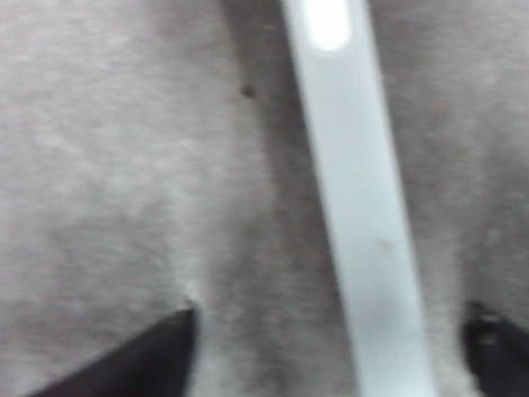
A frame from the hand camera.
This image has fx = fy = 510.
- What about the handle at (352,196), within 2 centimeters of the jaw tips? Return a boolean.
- false
